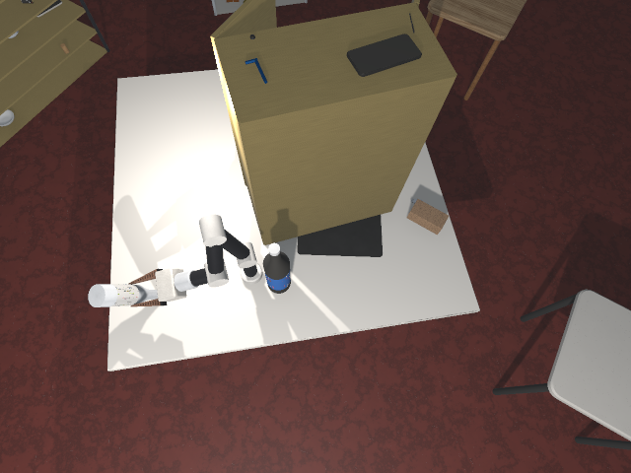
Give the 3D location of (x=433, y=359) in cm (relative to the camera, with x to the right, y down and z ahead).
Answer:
(54.1, 56.3, 183.9)

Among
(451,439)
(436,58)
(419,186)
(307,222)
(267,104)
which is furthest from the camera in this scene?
(451,439)

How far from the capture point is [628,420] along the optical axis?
1.339 meters

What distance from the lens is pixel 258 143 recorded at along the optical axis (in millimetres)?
848

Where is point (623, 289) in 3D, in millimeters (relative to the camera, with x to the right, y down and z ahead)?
(1547, 265, 2013)

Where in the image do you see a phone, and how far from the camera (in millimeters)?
(384,54), 852 millimeters

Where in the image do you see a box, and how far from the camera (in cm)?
[427,217], 136.9 cm

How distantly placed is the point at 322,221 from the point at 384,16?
0.623 m

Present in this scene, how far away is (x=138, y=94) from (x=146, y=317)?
904mm

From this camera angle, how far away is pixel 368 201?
1288mm

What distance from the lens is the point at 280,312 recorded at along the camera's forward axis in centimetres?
126.9

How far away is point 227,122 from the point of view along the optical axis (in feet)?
5.092

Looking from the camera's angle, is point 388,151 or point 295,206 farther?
point 295,206

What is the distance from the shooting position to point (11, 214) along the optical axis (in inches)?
80.12

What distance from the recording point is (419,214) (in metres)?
1.372

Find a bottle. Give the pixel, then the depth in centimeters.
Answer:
(277, 269), 110.5 centimeters

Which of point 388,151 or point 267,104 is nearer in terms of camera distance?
point 267,104

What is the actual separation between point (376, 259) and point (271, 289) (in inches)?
14.36

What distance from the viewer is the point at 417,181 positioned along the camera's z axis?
4.863 ft

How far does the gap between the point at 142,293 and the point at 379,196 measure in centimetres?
77.0
